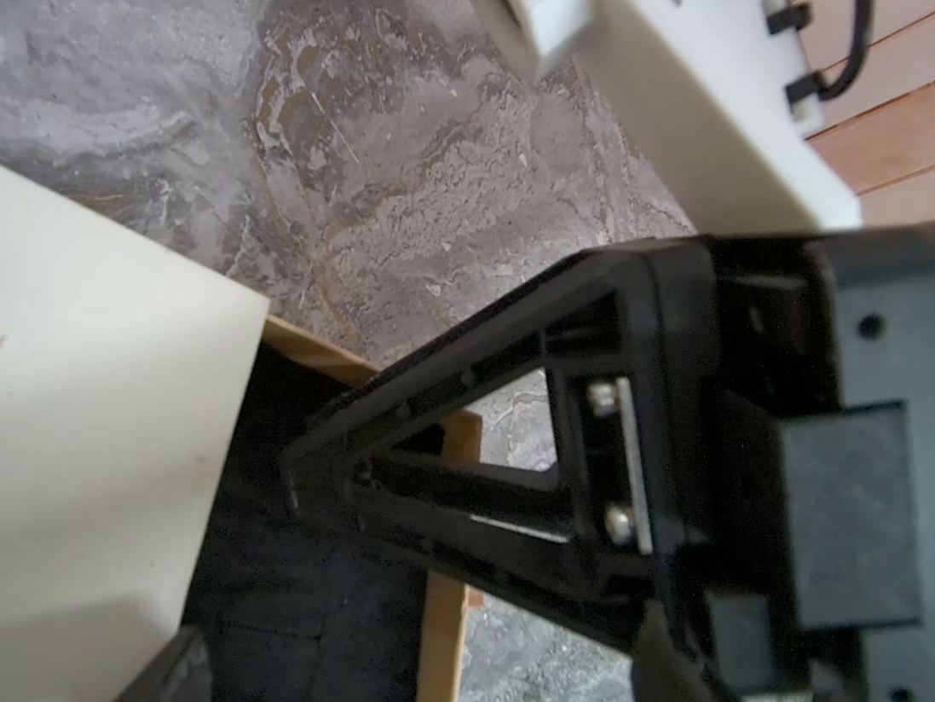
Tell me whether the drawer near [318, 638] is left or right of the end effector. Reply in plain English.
With respect to the fingers, the drawer near [318, 638] is located on the left.
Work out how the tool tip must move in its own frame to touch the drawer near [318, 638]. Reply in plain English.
In the end effector's own frame, reaching the drawer near [318, 638] takes a move of 2.4 cm left, 3.2 cm down and 2.4 cm forward.
